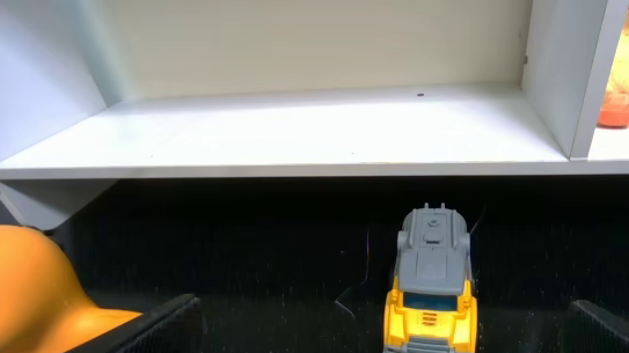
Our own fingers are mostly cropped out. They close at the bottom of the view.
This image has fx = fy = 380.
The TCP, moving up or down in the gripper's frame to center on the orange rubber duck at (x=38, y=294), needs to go 4.3 centimeters down.
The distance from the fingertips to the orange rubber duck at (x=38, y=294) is 17.8 centimeters.
